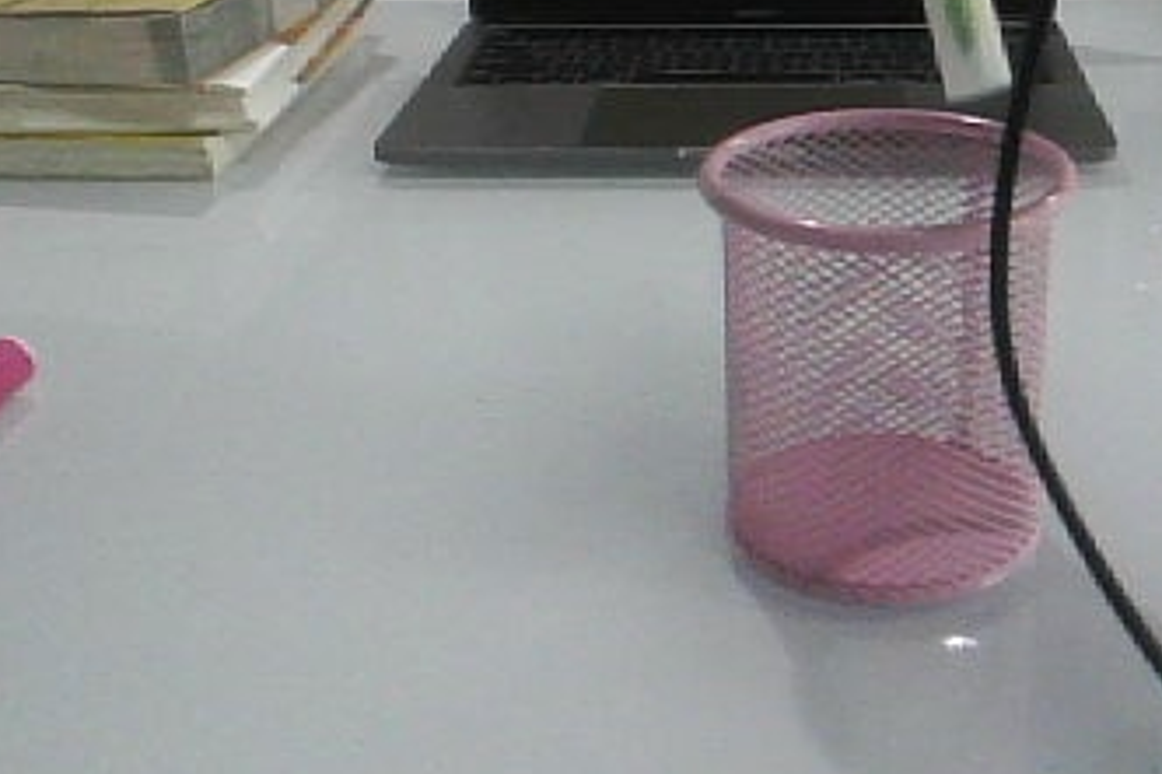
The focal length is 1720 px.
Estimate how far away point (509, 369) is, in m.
0.536
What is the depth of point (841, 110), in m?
0.448
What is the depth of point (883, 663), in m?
0.396
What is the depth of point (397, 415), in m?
0.508
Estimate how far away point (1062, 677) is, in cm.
38.8
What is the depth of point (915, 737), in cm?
37.1
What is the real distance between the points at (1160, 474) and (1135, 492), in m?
0.012
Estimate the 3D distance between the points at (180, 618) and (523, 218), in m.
0.269
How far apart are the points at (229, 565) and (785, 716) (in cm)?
15.4
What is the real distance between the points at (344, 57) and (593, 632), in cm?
50.9
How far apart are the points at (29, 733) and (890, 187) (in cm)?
24.3
